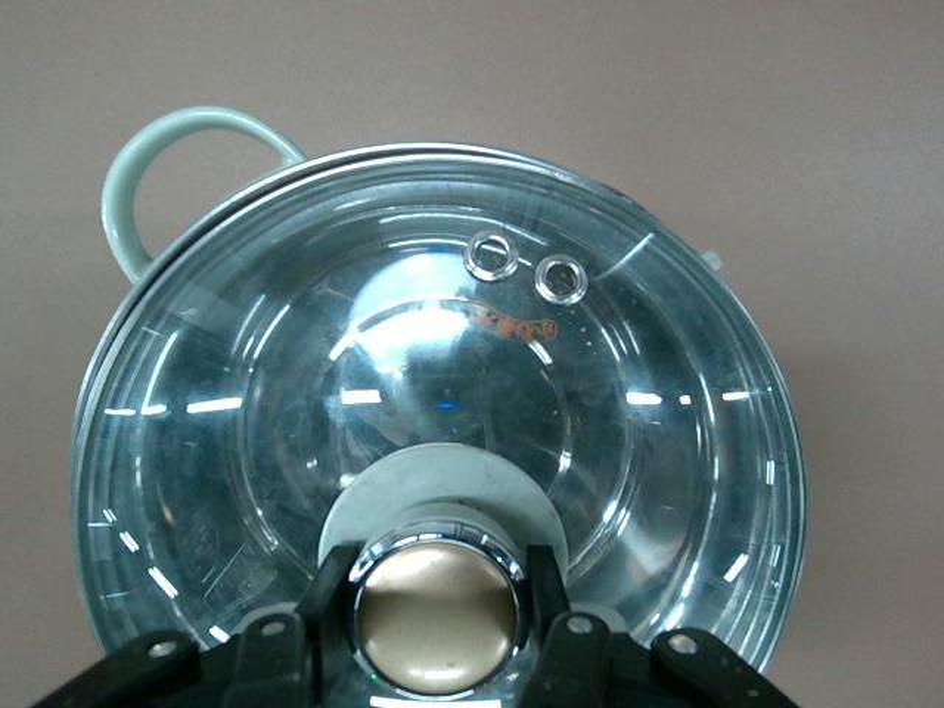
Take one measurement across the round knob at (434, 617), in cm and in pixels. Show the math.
Actual size ≈ 3.7 cm
Edge pixels: (356, 617), (516, 617)
Size in the image = 516 - 356 = 160 px
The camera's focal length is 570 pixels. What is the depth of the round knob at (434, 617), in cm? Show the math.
Depth = focal length × actual size / size in the image = 570 × 3.7 / 160 = 13.2 cm
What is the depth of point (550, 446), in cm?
21.7
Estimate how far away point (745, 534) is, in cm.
20.1
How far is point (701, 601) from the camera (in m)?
0.203
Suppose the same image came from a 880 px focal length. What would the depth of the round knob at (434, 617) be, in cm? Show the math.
Depth = focal length × actual size / size in the image = 880 × 3.7 / 160 = 20.4 cm
